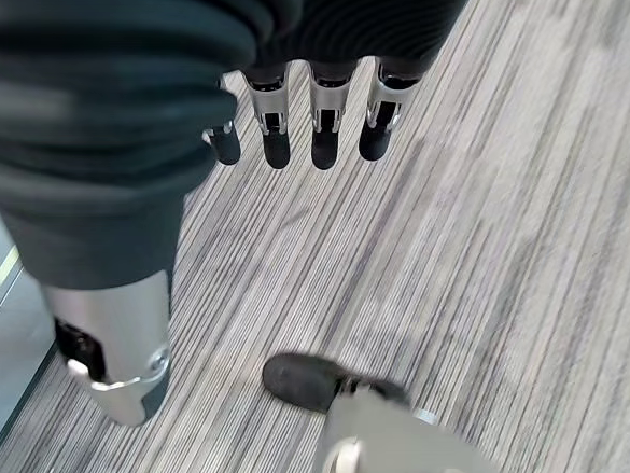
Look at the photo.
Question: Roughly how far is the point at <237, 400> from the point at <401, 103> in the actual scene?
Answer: 37.7 cm

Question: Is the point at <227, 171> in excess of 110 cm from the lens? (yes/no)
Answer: no

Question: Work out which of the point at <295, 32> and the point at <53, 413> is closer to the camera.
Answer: the point at <295, 32>

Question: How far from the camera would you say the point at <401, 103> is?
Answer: 13.6 cm

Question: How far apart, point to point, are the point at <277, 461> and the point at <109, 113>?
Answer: 41.8 cm

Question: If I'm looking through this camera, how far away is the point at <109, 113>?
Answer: 4.4 cm

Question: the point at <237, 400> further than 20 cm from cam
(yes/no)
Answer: yes

